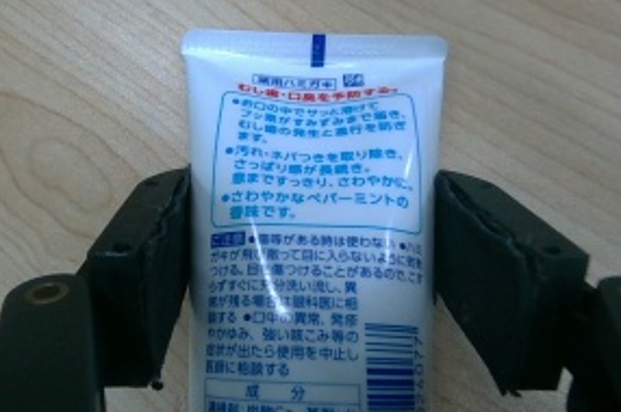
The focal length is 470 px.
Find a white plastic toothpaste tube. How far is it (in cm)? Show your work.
Position in the image: (313, 105)
Edge pixels: (194, 232), (431, 232)
Span in the image = 431 − 194 = 237 px
Real span ≈ 4.0 cm
Distance from the camera = focal length × real span ÷ span in the image = 470 × 4.0 ÷ 237 = 7.9 cm
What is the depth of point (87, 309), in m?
0.061
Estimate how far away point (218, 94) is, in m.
0.089
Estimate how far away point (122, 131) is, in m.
0.117
